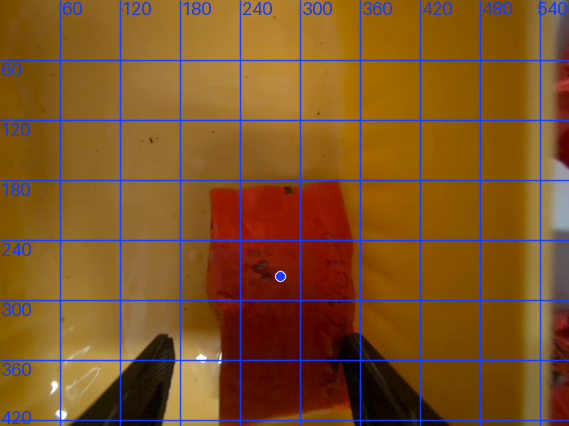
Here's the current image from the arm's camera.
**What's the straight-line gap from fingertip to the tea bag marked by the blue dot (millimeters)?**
Something like 32 mm.

